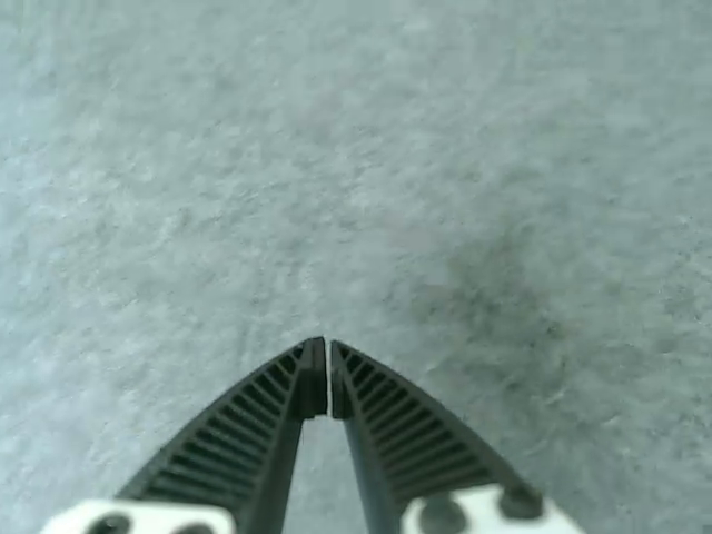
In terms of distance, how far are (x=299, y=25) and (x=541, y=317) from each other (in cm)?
25.9

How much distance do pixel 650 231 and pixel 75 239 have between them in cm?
36.2

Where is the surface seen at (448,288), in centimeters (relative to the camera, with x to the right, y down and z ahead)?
(5.8, 1.3, 30.9)

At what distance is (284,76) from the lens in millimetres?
347

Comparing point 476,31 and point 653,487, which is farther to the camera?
point 476,31

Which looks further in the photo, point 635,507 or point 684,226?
point 684,226

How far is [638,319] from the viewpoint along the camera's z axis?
305 mm

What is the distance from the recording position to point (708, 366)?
0.979ft

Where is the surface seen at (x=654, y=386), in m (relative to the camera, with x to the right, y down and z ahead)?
(0.176, 0.069, 0.295)

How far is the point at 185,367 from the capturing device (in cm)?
29.3

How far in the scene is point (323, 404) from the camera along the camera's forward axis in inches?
4.88

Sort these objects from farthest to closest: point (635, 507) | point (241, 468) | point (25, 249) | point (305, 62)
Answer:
point (305, 62) → point (25, 249) → point (635, 507) → point (241, 468)

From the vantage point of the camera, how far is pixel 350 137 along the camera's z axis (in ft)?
1.103

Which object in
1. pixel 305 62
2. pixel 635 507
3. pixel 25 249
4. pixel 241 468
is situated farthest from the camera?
pixel 305 62

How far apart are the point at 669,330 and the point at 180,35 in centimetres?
37.5

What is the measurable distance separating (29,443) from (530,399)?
28.3cm

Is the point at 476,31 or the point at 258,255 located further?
the point at 476,31

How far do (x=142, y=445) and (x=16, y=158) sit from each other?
0.668 ft

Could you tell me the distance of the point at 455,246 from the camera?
0.317 meters

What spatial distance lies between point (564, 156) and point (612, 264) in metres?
0.078

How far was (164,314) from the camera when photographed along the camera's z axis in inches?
11.85

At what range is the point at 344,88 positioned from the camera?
1.134 feet

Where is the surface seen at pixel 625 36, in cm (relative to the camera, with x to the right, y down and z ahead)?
(19.6, -16.8, 36.4)
